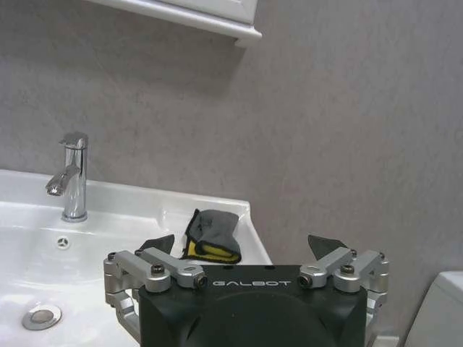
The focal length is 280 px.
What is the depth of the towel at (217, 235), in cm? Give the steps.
True size ~ 10.9 cm
Edge pixels: (185, 232), (235, 238)
Size in the image = sqrt((235 - 185)**2 + (238 - 232)**2) = 50 px
Depth = focal length * true size / size in the image = 280 * 10.9 / 50 = 61.0 cm
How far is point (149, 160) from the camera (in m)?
0.660
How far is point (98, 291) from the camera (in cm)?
56.9
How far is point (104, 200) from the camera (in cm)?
64.6
